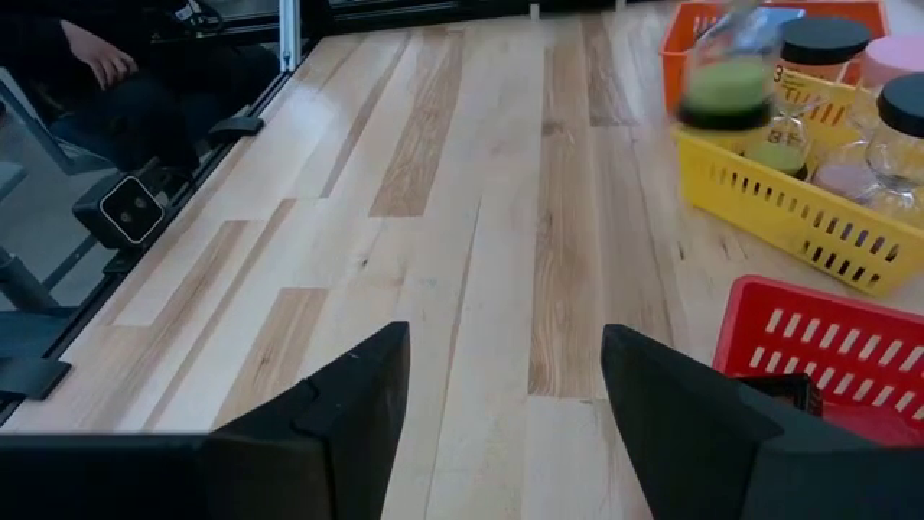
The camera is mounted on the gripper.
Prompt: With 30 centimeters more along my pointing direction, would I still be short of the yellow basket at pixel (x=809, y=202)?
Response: no

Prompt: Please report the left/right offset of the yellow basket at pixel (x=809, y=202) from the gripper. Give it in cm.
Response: right 17.5 centimeters

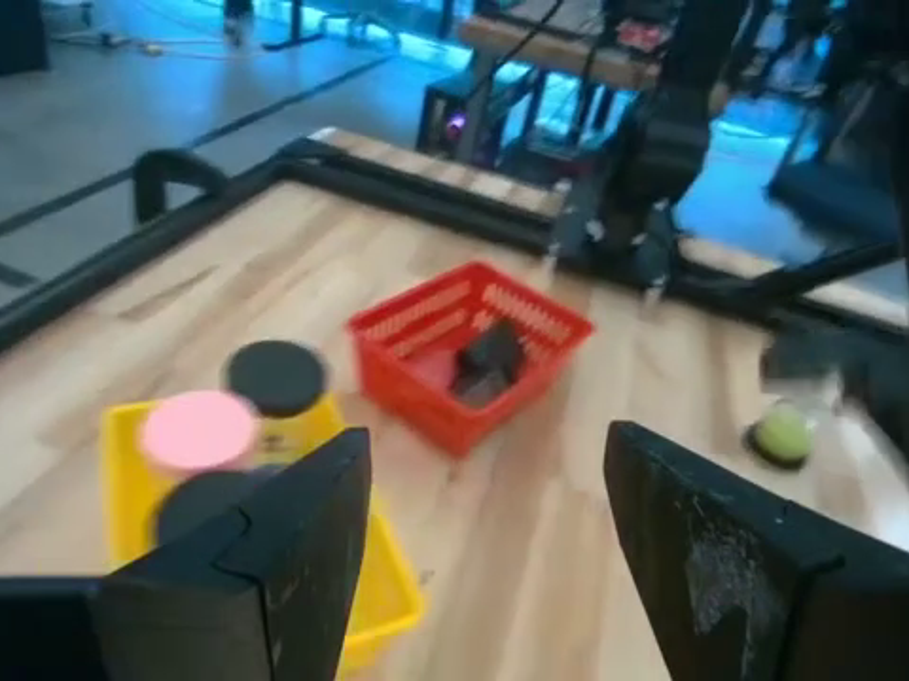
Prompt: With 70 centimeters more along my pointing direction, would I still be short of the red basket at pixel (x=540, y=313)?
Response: no

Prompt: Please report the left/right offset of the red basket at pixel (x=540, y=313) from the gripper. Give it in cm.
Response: right 6.6 centimeters

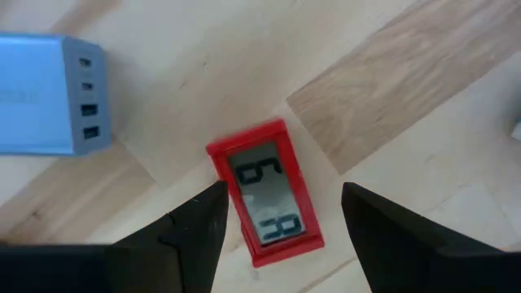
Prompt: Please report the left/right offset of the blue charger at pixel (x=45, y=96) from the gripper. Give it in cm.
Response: left 8.6 centimeters

